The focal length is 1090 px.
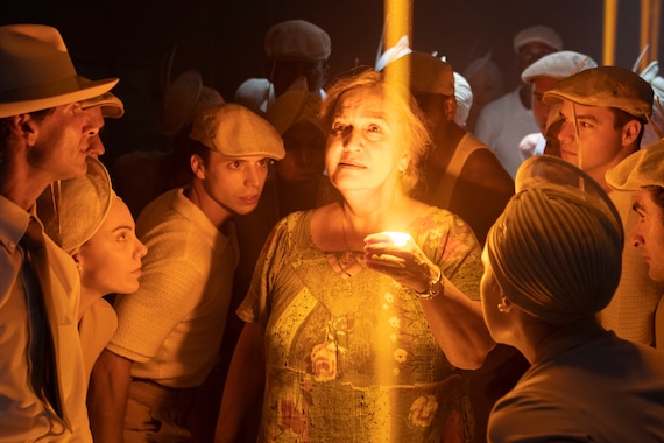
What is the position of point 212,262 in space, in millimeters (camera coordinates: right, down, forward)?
(-459, 159, 4218)

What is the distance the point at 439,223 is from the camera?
12.0ft

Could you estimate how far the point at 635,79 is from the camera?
424cm

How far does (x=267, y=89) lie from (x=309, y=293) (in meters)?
2.86

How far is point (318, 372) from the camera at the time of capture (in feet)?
11.7

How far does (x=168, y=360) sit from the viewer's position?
4.14m

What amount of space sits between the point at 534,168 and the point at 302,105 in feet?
9.28

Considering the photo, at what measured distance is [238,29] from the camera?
9398 mm

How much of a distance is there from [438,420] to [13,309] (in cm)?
142

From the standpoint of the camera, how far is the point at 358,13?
10216mm

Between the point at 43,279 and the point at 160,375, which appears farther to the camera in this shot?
the point at 160,375

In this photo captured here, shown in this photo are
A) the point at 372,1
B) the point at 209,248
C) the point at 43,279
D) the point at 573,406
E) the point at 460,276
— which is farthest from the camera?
the point at 372,1

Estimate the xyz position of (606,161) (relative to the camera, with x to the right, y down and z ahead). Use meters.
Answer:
(1.07, -0.24, 4.22)

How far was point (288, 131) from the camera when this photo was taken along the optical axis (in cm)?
509

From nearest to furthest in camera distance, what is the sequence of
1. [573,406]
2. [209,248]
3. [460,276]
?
[573,406], [460,276], [209,248]

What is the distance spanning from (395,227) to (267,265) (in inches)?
18.6

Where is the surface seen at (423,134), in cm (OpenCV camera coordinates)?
(32, -31, 382)

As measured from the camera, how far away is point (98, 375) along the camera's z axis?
4019 mm

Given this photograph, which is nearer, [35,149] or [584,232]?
[584,232]

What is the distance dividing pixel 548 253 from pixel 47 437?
1553mm

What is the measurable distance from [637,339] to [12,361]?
217 cm

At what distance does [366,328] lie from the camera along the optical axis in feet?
11.6

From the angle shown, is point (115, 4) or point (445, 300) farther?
point (115, 4)
